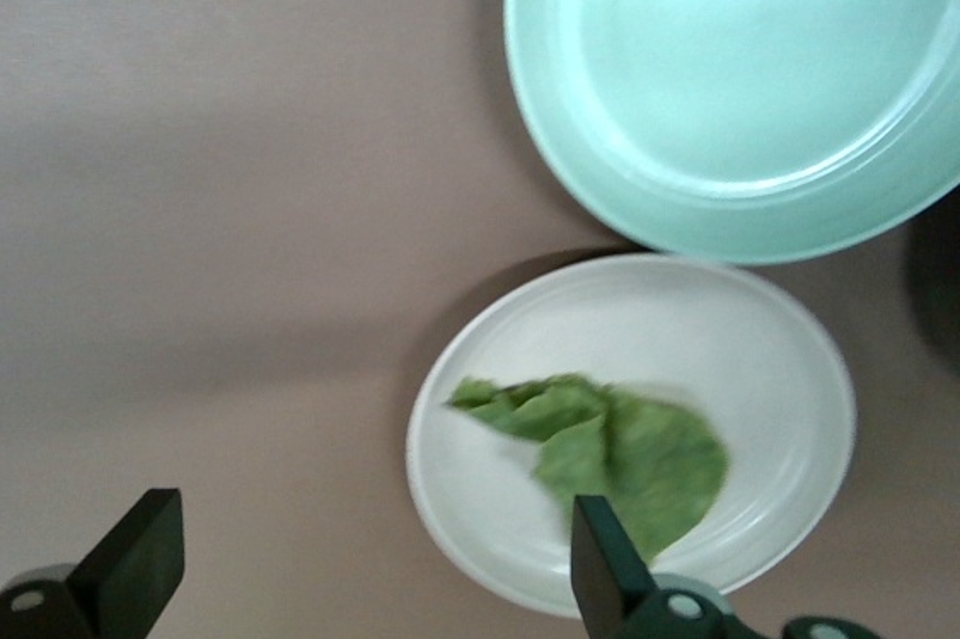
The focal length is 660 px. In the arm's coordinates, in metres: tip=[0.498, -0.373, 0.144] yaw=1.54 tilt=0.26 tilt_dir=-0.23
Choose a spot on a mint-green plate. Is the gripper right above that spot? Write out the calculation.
Mint-green plate: at (734, 29)
Spot straight below the gripper: (413, 299)
Gap right in the picture: about 0.127 m
Gap up in the picture: about 0.115 m
Picture right, in the arm's axes = (cos(yaw), sin(yaw)) = (cos(1.54), sin(1.54)) = (0.031, 1.000)
Picture up, in the arm's axes = (-sin(yaw), cos(yaw)) = (-1.000, 0.031)
Move = gap right * picture right + gap up * picture up = 0.127 * (0.031, 1.000) + 0.115 * (-1.000, 0.031) = (-0.111, 0.131) m
Goal = tip + move = (0.498, -0.373) + (-0.111, 0.131) = (0.387, -0.242) m
Distance to move = sqrt((-0.111)^2 + 0.131^2) = 0.172 m
Lined up (within 0.02 m)? 0.172 >= 0.02, so no
